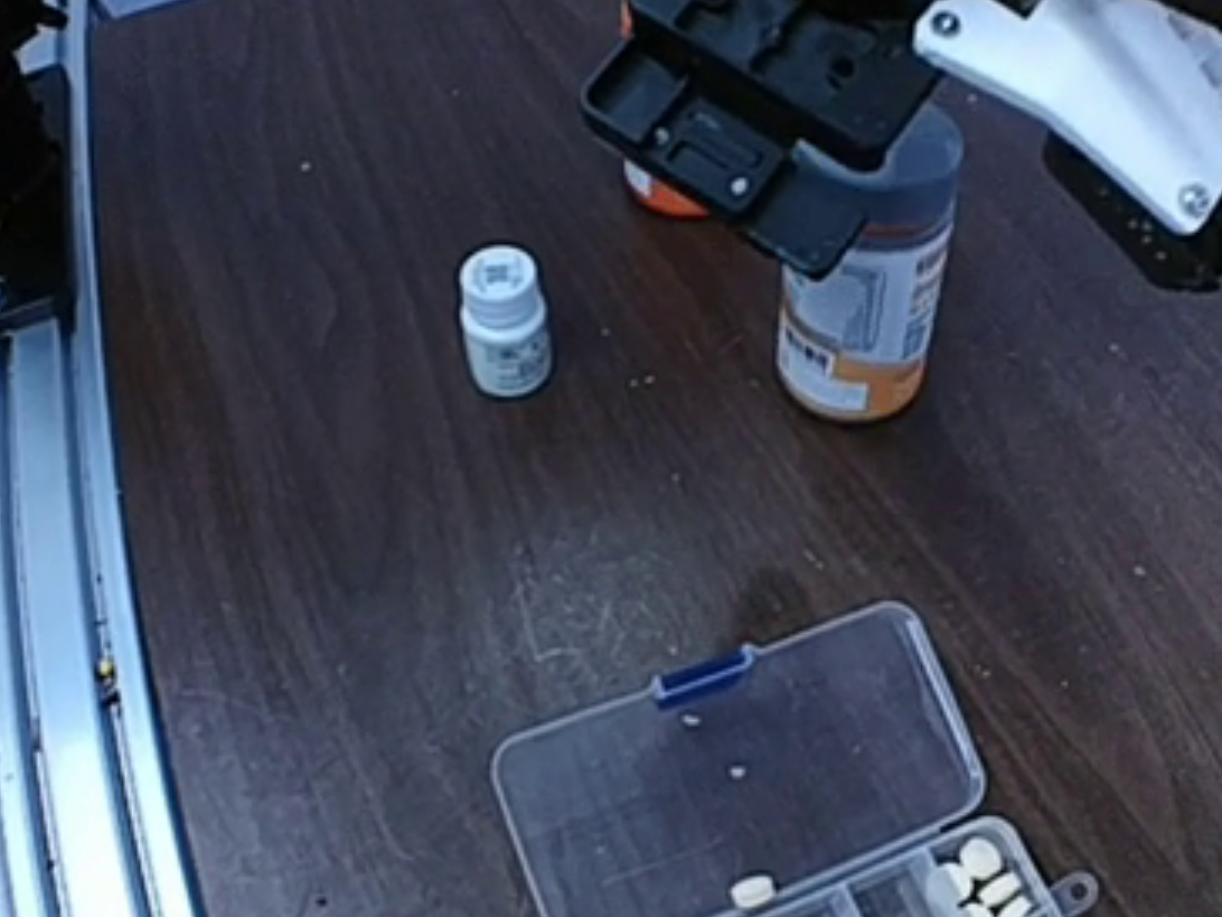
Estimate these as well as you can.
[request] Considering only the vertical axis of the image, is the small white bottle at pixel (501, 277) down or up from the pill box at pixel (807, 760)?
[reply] Up
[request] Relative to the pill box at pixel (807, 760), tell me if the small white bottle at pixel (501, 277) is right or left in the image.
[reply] Left
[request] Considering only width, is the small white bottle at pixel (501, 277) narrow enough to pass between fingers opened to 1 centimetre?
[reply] No
